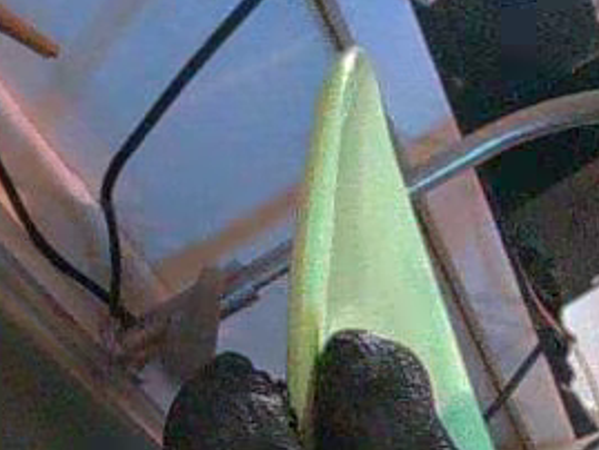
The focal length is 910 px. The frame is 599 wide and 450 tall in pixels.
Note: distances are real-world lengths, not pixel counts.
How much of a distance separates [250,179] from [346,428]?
0.460m

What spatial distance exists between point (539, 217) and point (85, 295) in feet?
1.000

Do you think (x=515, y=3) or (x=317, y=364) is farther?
(x=515, y=3)

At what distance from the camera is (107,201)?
438 mm

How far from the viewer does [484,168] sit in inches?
23.84

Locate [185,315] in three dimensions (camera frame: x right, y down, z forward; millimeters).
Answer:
(-61, 48, 475)

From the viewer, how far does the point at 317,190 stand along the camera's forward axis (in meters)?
0.107

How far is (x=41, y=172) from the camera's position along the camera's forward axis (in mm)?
481

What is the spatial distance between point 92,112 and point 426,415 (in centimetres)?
42.4

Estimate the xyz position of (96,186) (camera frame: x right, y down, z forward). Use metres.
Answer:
(-0.114, -0.021, 0.503)

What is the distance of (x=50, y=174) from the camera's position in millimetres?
485

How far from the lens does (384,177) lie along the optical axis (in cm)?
16.4

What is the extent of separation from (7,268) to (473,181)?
0.283 meters

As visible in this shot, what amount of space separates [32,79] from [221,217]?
141 mm

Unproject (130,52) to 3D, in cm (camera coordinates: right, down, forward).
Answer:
(-8.7, -8.6, 46.5)

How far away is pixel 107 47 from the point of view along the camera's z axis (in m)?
0.460

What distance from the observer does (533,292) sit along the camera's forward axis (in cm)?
65.2

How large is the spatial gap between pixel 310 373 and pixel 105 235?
0.439 meters

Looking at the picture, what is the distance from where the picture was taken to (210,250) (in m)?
0.550
